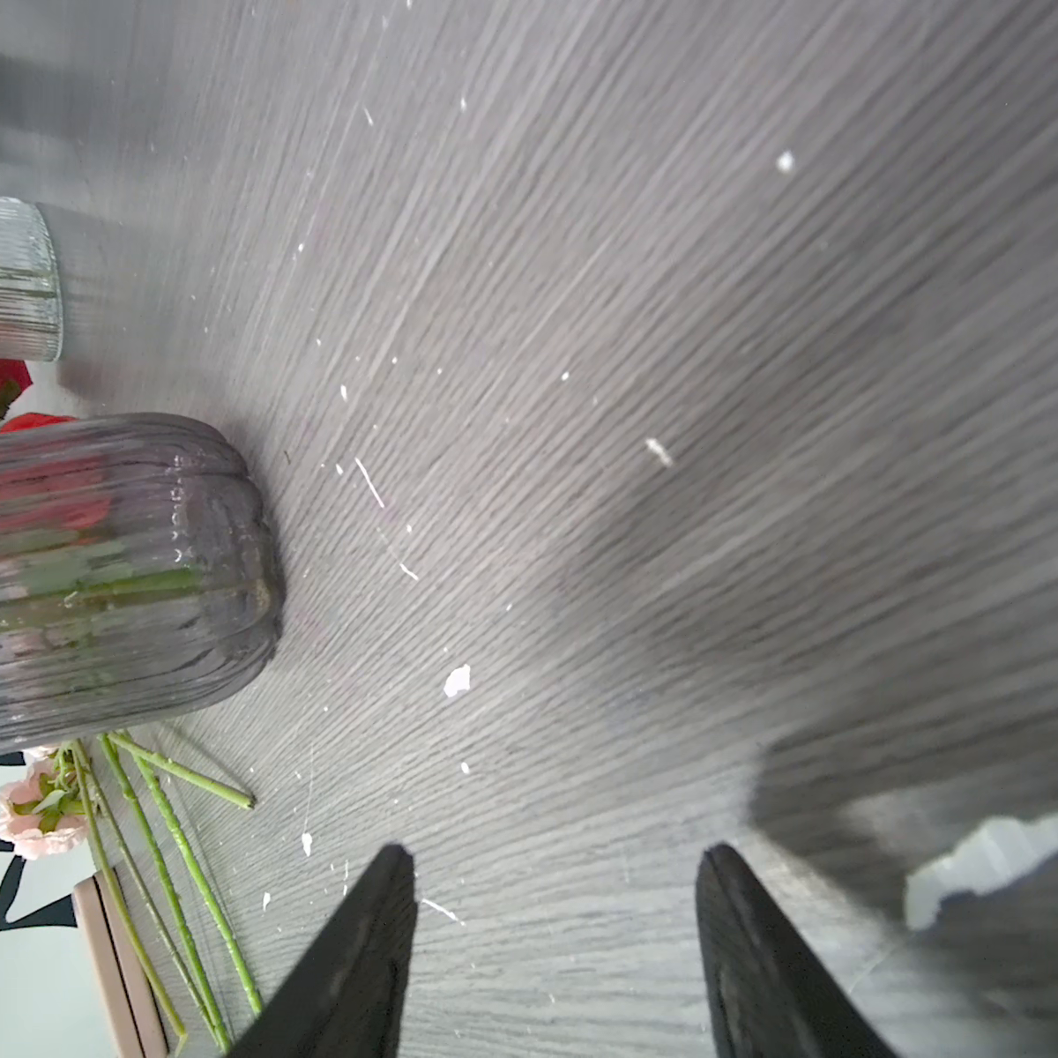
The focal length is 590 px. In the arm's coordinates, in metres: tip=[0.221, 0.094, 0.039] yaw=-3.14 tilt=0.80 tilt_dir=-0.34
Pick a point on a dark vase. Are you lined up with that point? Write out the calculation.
Dark vase: pixel (6, 592)
Going straight down, the gripper lands at: (658, 795)
Error right in the image: about -0.161 m
Error up in the image: about 0.021 m
Image right, in the arm's axes = (cos(yaw), sin(yaw)) = (cos(-3.14), sin(-3.14)) = (-1.000, -0.002)
Image up, in the arm's axes = (-sin(yaw), cos(yaw)) = (0.002, -1.000)
Move = error right * image right + error up * image up = -0.161 * (-1.000, -0.002) + 0.021 * (0.002, -1.000) = (0.161, -0.021) m
Goal = tip + move = (0.221, 0.094) + (0.161, -0.021) = (0.382, 0.073) m
Length of the move = sqrt(0.161^2 + (-0.021)^2) = 0.162 m
Lined up (within 0.02 m)? 0.162 >= 0.02, so no
